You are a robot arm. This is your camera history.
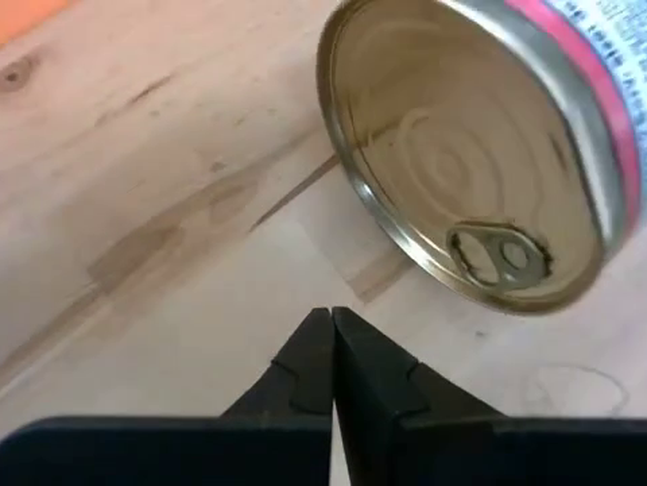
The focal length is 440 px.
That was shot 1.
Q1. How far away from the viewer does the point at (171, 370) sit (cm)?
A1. 13.7

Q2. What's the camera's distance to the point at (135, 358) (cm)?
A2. 13.5

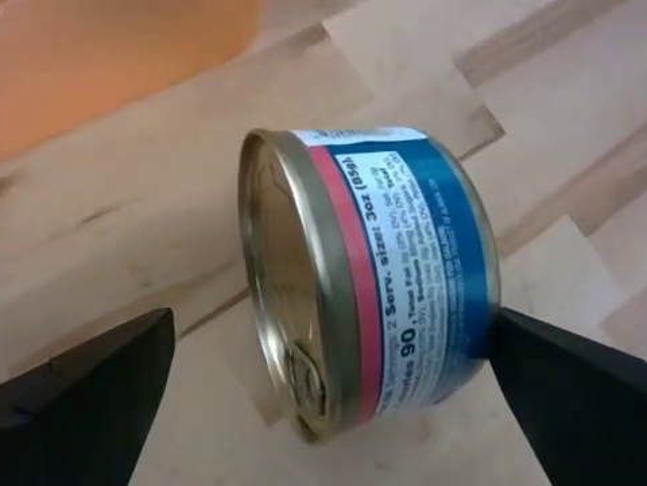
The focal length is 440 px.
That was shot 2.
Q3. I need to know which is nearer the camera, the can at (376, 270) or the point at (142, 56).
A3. can at (376, 270)

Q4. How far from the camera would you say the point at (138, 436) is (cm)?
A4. 8.5

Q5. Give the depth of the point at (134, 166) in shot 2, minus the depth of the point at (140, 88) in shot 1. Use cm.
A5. 2.8

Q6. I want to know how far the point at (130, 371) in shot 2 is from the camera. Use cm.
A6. 8.1

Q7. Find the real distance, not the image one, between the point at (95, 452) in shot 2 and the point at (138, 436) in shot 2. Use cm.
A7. 1.6

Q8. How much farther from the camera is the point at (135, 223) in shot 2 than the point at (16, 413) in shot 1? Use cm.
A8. 3.3

